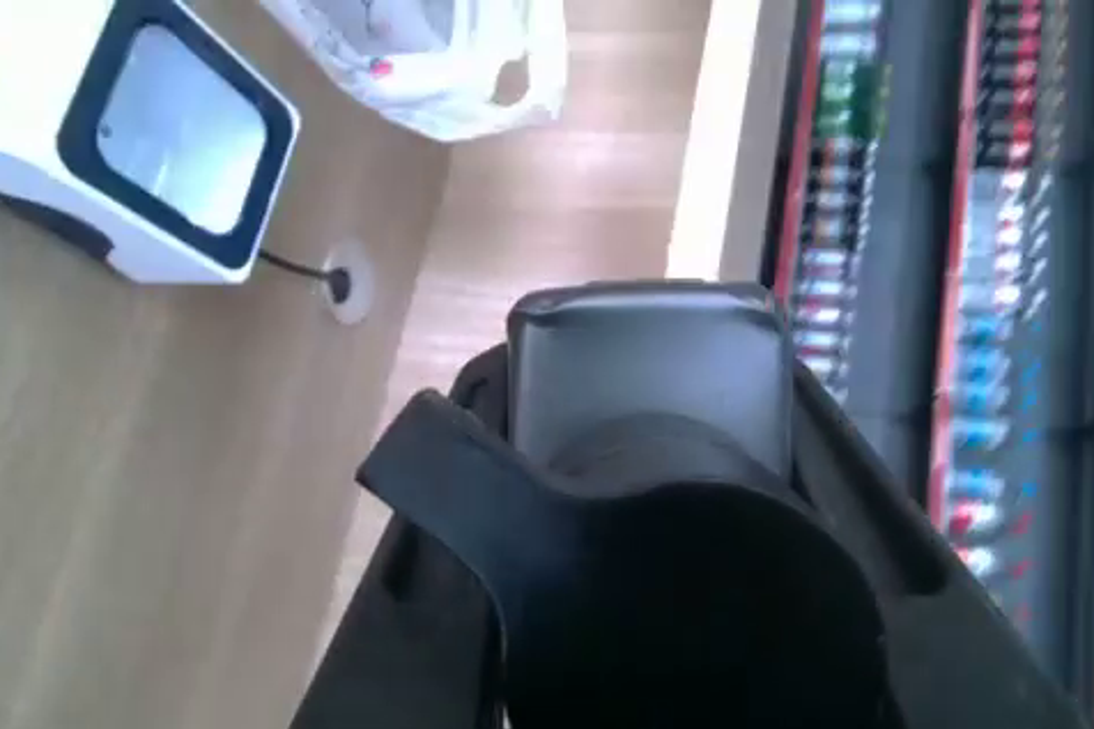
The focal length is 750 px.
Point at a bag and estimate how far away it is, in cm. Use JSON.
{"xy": [412, 54], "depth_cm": 50.4}
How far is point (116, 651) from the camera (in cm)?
38.0
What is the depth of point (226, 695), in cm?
46.2
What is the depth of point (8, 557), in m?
0.321
